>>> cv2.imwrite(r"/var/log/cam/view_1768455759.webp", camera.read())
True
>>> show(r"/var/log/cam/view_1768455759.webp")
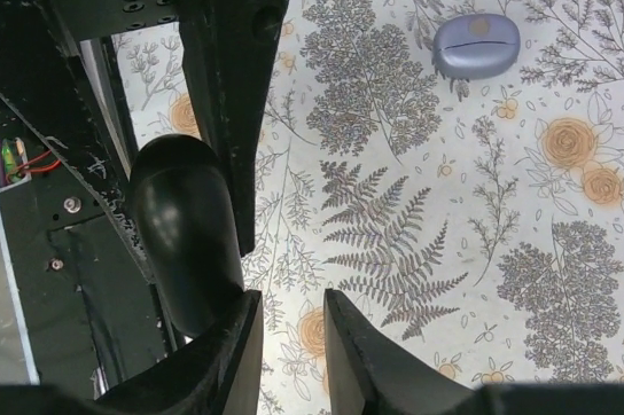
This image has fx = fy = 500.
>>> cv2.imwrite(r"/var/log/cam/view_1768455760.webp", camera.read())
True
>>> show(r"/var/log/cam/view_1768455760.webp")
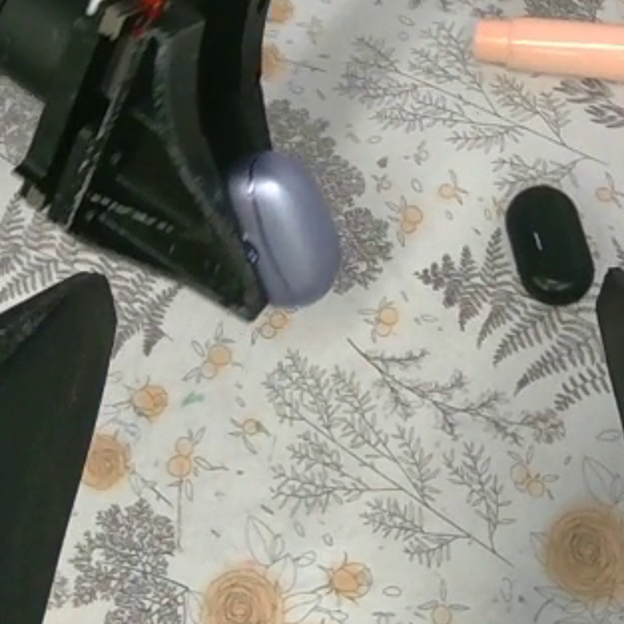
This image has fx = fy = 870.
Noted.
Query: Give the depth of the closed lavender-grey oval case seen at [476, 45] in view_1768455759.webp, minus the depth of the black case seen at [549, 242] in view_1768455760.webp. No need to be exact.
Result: -8 cm
